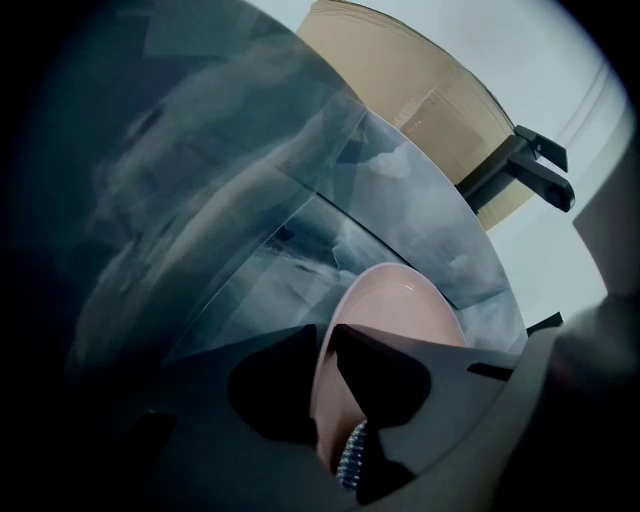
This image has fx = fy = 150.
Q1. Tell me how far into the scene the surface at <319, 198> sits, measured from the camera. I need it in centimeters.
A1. 21.3 centimeters.

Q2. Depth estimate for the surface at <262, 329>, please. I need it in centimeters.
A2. 9.0 centimeters.

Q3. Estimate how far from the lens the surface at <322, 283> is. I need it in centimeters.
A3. 13.5 centimeters.

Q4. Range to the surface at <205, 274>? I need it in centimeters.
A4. 6.1 centimeters.

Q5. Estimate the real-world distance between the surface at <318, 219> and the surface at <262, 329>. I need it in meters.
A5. 0.136 meters.

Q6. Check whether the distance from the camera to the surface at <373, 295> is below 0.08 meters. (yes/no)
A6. No.

